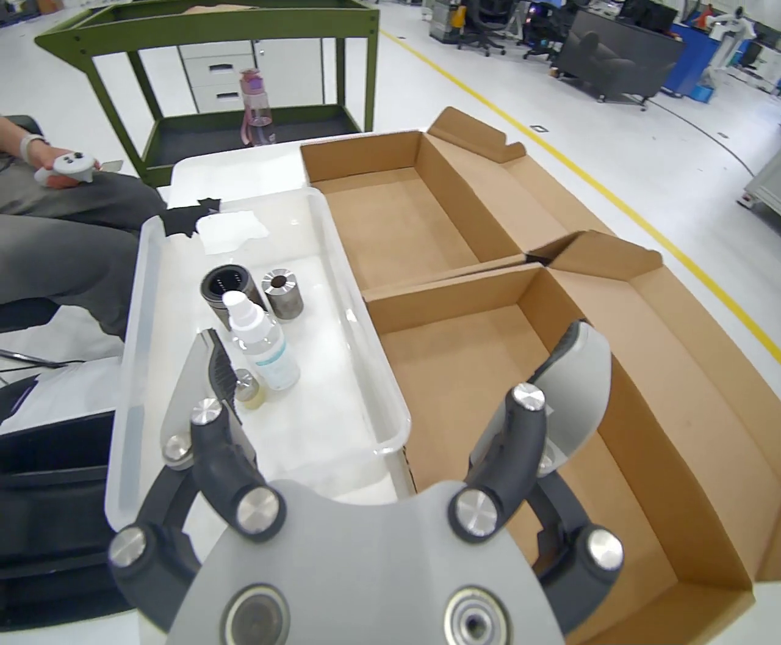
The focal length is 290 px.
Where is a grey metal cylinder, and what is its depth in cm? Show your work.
Pixel: (284, 294)
Opposite edges: (274, 270), (290, 319)
Size in pixels = √((290 − 274)² + (319 − 270)²) = 52 px
True size ≈ 6.2 cm
Depth = focal length × true size / size in pixels = 290 × 6.2 / 52 = 34.6 cm
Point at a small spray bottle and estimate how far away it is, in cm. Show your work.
Pixel: (265, 345)
Opposite edges: (240, 348), (281, 328)
Size in pixels = √((281 − 240)² + (348 − 328)²) = 46 px
True size ≈ 3.6 cm
Depth = focal length × true size / size in pixels = 290 × 3.6 / 46 = 22.7 cm
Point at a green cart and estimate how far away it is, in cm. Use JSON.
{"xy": [228, 26], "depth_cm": 58.5}
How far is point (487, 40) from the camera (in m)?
3.192
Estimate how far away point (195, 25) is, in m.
0.566
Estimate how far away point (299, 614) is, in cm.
4.4
